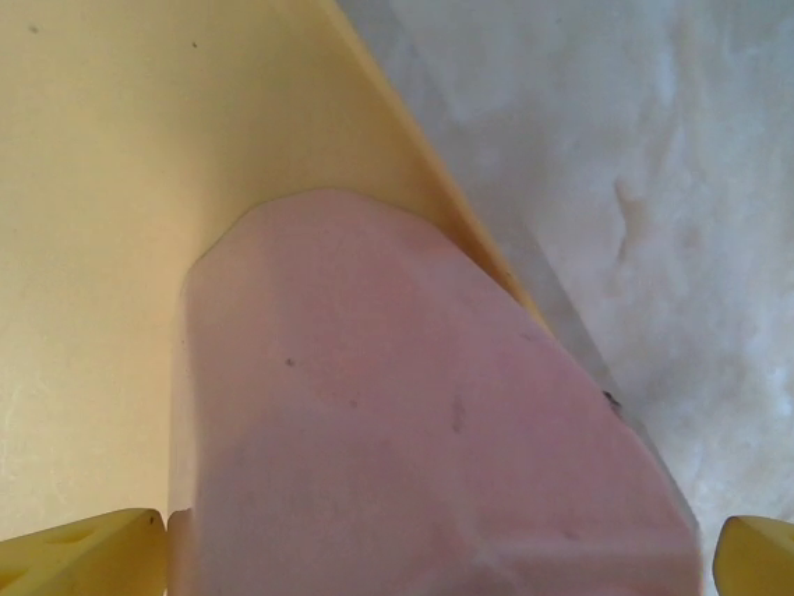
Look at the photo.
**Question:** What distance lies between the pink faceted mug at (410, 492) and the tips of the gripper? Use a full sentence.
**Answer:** The pink faceted mug at (410, 492) is located 40mm from the end effector's fingertips.

